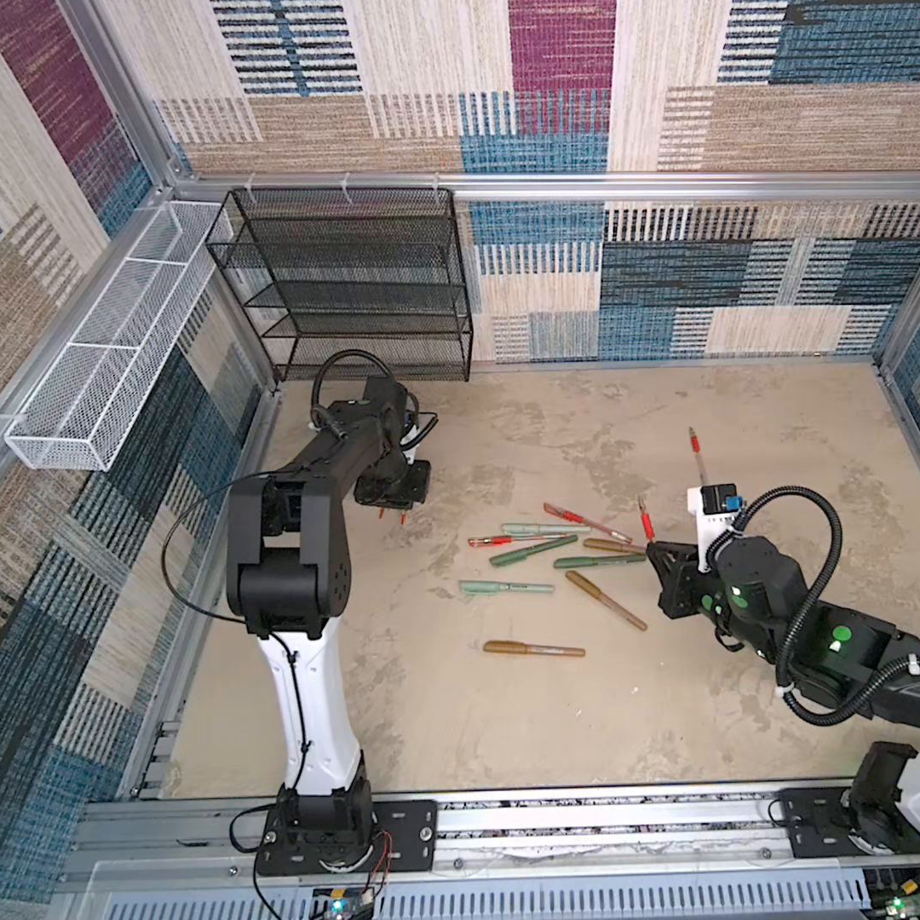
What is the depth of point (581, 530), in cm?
100.3
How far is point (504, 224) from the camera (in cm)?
104.1
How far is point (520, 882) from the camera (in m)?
0.725
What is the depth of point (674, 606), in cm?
68.5
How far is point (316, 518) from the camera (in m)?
0.565
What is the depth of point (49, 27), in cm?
74.0
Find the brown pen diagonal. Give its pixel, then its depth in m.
(599, 595), 0.928 m
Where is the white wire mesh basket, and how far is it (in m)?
(82, 408), 0.720 m
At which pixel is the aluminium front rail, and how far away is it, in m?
(115, 862), 0.739 m
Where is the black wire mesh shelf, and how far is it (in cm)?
(337, 284), 111.1 cm
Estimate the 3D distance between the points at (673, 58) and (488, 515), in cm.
69.8
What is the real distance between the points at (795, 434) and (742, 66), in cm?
58.1
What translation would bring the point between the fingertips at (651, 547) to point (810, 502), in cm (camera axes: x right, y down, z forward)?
13.8, -7.1, -14.1
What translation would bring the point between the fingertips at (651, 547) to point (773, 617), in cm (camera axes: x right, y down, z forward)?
8.2, 2.7, -19.9
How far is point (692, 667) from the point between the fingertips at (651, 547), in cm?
21.8
